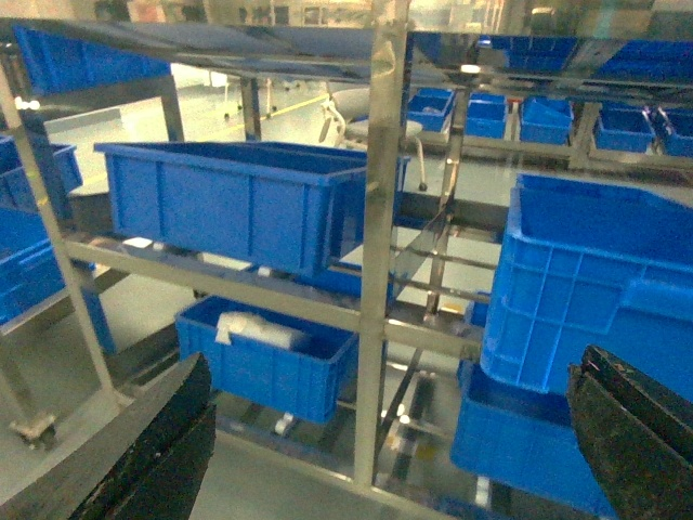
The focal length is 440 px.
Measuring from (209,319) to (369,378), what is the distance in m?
0.553

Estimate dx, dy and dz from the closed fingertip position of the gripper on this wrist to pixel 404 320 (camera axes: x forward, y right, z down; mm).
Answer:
(554, 64, 52)

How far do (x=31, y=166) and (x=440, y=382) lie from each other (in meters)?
1.230

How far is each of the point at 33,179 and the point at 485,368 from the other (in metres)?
0.850

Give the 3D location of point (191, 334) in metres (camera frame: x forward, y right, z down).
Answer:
(1.041, -0.391, 0.152)

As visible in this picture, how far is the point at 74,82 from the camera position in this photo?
1.071m

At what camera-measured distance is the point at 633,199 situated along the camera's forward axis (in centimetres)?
115.9

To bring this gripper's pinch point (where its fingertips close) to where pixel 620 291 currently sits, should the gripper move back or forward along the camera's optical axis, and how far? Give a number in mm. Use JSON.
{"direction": "forward", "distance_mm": 305}

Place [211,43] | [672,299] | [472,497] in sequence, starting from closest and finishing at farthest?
[672,299] → [211,43] → [472,497]

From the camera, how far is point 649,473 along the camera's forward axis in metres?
0.074

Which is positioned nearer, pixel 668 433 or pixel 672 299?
pixel 668 433

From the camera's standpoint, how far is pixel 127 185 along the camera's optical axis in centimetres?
82.2

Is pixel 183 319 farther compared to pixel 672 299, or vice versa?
pixel 183 319

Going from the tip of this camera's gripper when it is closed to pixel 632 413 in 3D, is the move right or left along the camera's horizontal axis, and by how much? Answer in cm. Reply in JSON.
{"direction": "right", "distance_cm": 4.2}

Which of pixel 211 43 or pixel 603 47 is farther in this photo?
pixel 211 43

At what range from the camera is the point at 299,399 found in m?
0.983

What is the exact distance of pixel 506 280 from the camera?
464mm

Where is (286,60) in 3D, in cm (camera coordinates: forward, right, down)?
(81.3, -12.9, -39.2)

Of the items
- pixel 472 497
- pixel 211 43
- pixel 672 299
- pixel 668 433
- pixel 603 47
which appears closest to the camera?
pixel 668 433

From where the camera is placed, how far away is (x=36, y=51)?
0.962m

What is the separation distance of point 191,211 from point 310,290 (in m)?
0.271

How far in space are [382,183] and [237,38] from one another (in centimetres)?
32.8

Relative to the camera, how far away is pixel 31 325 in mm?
1095

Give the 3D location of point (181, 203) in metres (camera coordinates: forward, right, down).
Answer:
(0.786, -0.313, -0.121)

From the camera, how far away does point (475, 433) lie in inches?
34.30

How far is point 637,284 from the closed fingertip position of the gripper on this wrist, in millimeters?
378

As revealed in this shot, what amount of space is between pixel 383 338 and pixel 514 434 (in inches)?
14.85
